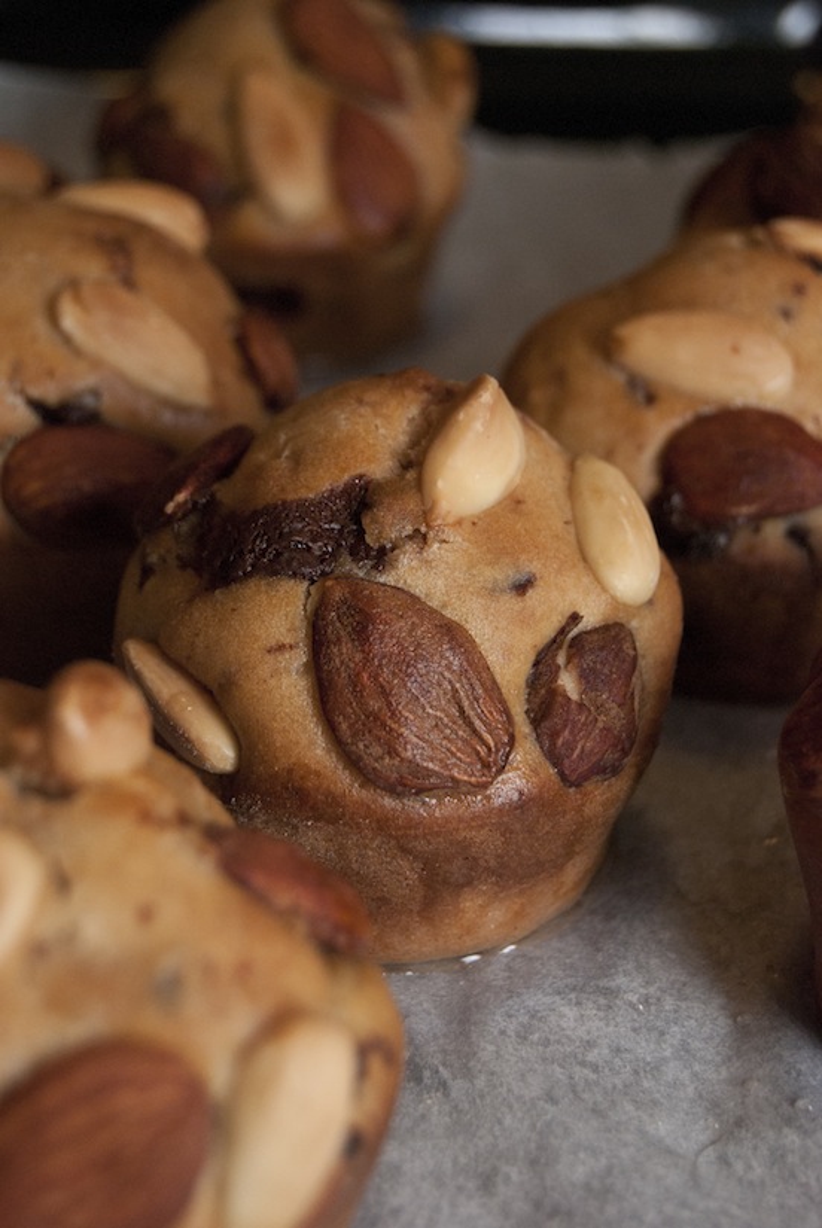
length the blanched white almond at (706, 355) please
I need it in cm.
1.8 centimeters
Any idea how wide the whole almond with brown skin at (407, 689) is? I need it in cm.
1.4 centimeters
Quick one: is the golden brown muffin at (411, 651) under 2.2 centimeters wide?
no
